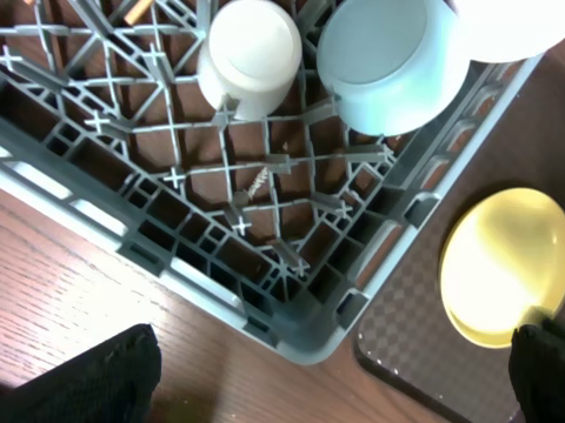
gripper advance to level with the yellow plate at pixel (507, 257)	312 mm
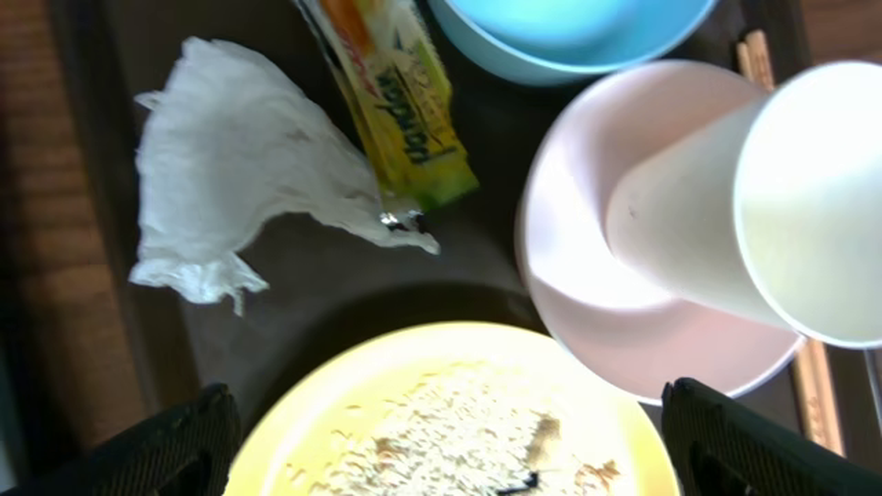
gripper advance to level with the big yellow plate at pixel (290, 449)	52 mm
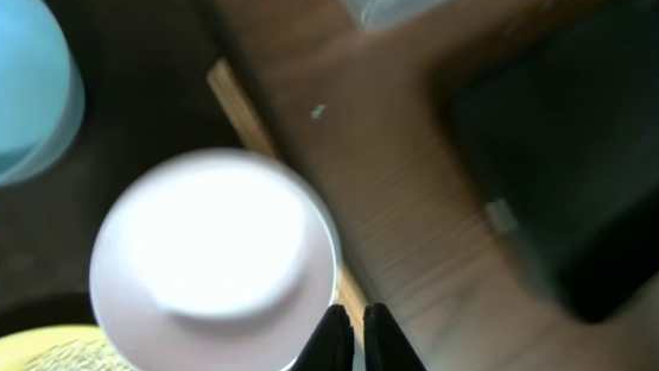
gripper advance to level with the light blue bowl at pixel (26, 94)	151 mm
